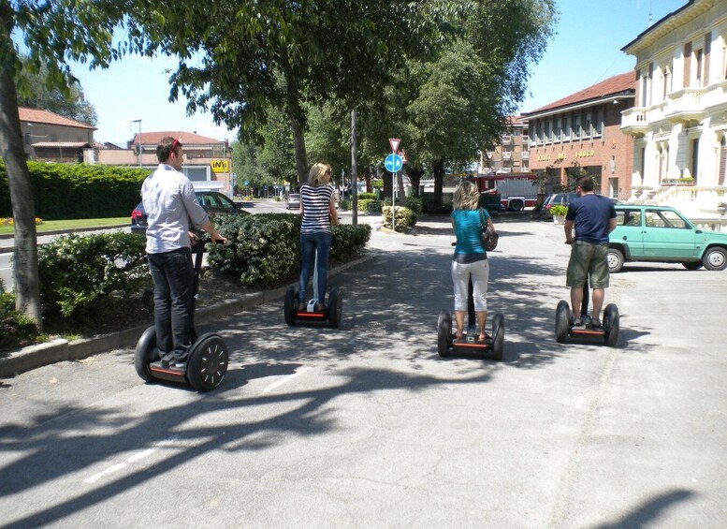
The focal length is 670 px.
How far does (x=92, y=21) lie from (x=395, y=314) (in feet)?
17.0

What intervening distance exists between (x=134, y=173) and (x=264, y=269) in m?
30.0

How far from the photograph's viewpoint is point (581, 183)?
7469mm

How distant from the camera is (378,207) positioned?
42.8 m

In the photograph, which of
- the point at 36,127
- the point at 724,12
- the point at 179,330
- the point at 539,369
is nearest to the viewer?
the point at 179,330

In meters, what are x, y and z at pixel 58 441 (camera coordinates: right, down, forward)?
(-2.07, 1.20, 4.55)

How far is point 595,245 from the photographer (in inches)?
287

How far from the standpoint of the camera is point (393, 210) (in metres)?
25.6

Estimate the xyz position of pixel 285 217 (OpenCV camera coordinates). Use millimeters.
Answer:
(-1270, -765, 10992)

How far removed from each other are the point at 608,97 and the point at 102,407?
45938mm

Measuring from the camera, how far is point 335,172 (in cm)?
4741

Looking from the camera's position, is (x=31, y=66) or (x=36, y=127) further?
(x=36, y=127)

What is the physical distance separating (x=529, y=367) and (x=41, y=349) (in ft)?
15.0

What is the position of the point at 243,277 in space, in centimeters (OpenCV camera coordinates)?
(-171, 19, 962)

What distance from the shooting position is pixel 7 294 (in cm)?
643

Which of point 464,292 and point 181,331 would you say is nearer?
point 181,331

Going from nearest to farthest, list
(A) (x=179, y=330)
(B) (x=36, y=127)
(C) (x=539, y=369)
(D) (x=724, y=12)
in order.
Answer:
(A) (x=179, y=330)
(C) (x=539, y=369)
(D) (x=724, y=12)
(B) (x=36, y=127)

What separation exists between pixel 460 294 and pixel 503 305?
3831mm

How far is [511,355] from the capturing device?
23.2ft

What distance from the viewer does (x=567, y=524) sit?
11.4 feet

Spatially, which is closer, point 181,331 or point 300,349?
point 181,331

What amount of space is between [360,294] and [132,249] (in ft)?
14.8

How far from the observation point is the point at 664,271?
623 inches
